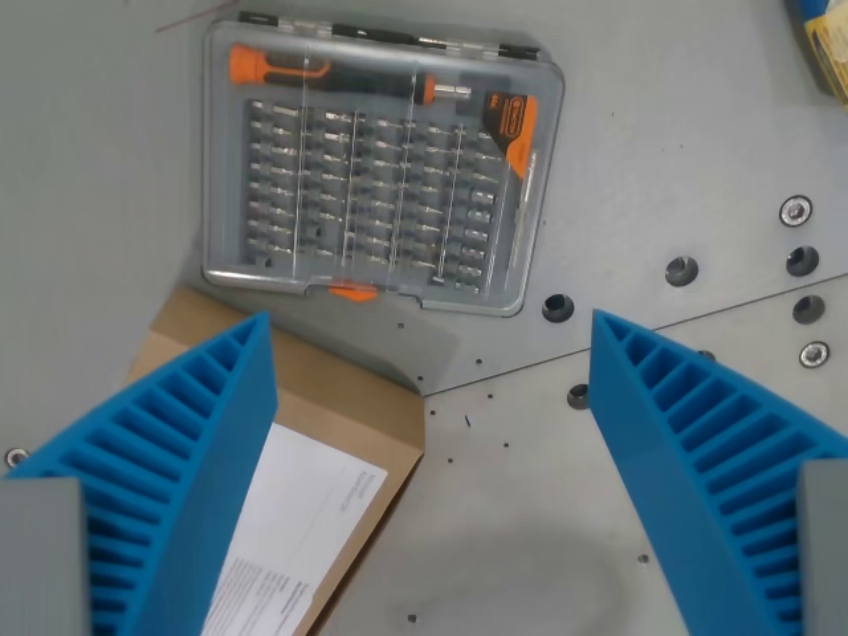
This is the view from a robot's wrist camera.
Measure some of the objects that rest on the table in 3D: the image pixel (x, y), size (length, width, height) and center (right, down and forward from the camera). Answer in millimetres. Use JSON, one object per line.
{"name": "screwdriver bit set case", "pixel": [357, 163], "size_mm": [169, 134, 25], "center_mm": [-25, -74, 410]}

